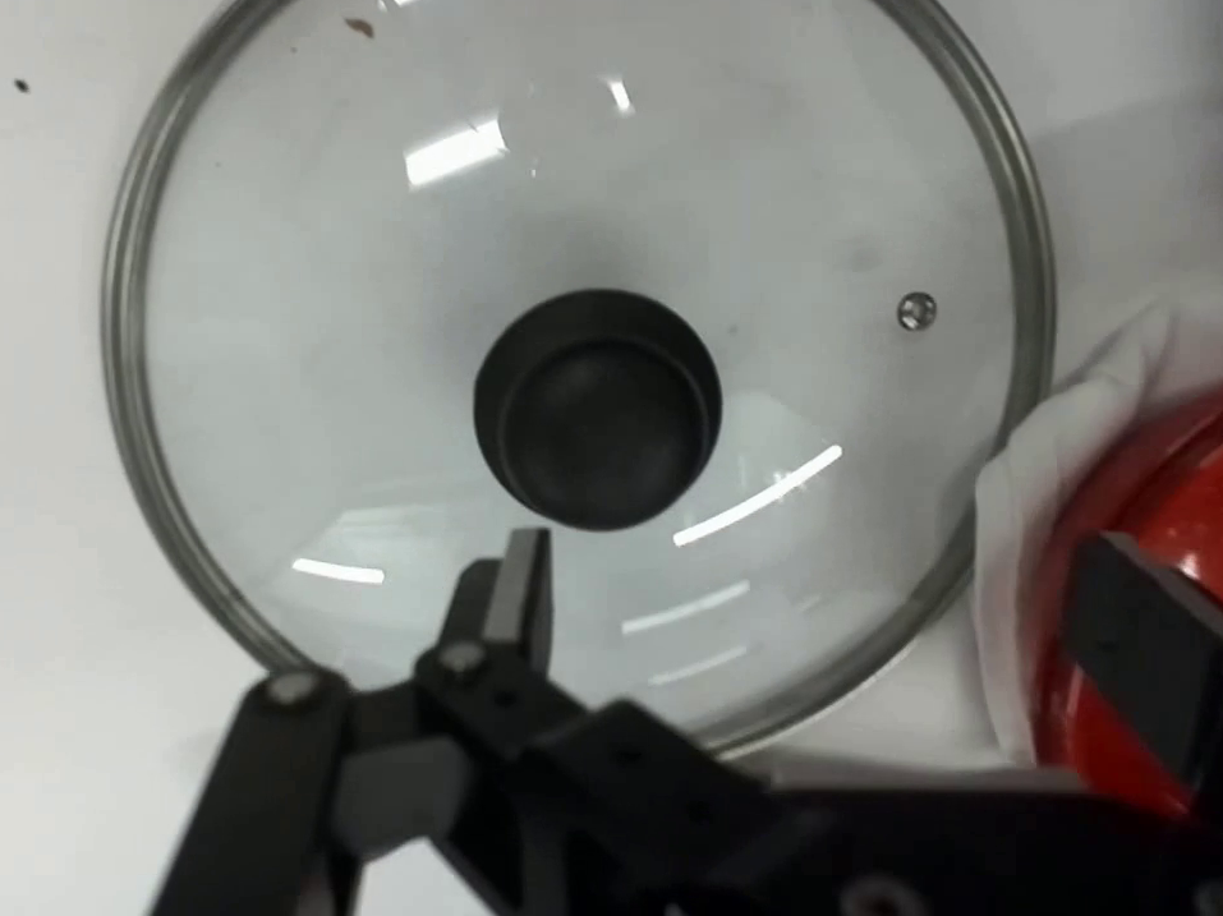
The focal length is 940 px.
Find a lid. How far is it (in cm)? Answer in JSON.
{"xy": [579, 266], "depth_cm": 24.8}
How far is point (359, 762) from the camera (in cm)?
10.5
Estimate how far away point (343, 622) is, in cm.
27.7
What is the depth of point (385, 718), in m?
0.111
